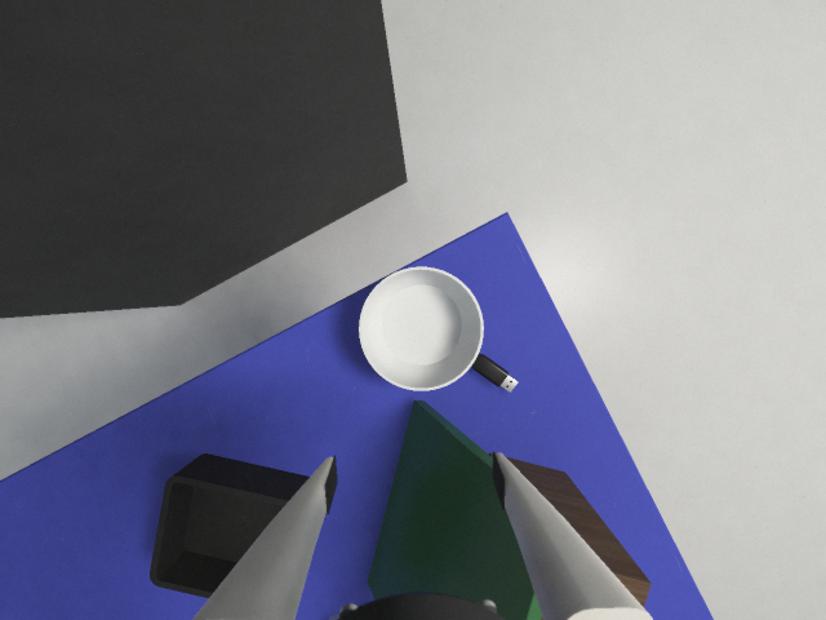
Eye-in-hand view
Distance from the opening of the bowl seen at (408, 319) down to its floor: 3 centimeters
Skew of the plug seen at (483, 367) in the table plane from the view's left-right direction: 35°
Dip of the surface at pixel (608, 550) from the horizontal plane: 90°
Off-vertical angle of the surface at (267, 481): 0°
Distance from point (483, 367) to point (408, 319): 8 centimeters
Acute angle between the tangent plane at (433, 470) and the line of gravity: 29°
